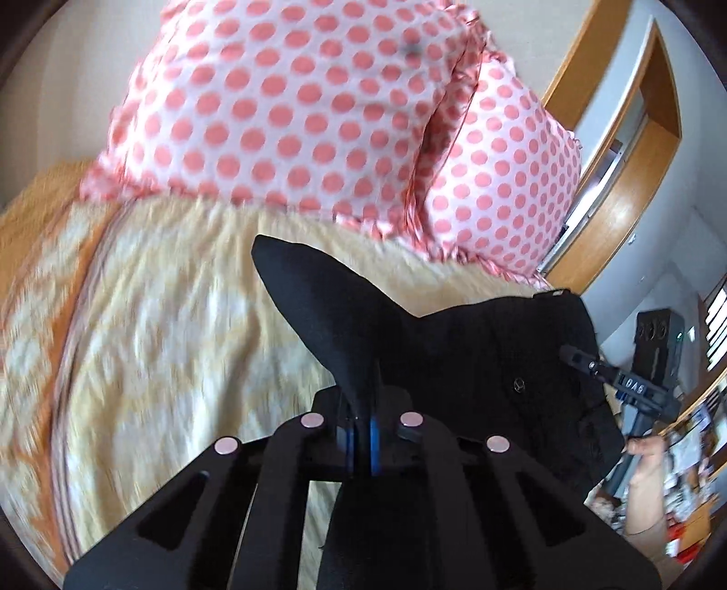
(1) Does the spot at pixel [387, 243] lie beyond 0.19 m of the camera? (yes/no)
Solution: Yes.
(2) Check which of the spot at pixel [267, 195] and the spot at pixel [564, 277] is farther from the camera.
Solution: The spot at pixel [564, 277].
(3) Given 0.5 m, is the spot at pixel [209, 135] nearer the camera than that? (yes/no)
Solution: Yes.
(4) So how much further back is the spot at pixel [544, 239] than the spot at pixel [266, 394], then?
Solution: About 0.332 m.
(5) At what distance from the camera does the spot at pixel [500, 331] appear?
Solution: About 0.245 m.
